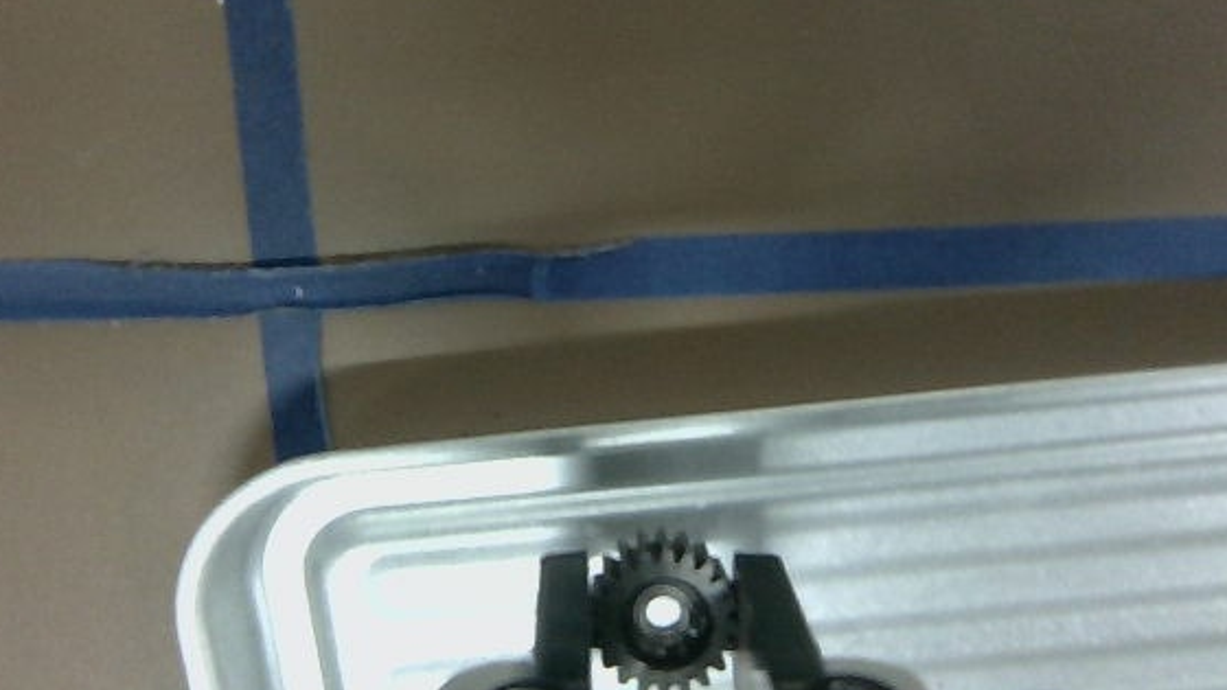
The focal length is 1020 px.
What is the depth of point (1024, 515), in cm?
17.7
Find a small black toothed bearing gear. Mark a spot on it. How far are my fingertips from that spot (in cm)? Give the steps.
Where the fingertips would meet: pixel (659, 620), depth: about 16.0 cm
Small black toothed bearing gear: pixel (664, 603), depth: about 15.2 cm
Forward = object depth - fingertip depth = 15.2 - 16.0 = -0.8 cm
Right of the fingertips: about 0.0 cm
Down from the fingertips: about -0.5 cm
Straight-line distance = sqrt(forward^2 + right^2 + down^2) = sqrt((-0.8)^2 + 0.0^2 + (-0.5)^2) = 0.9 cm
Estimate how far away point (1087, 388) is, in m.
0.171
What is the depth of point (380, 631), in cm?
18.2
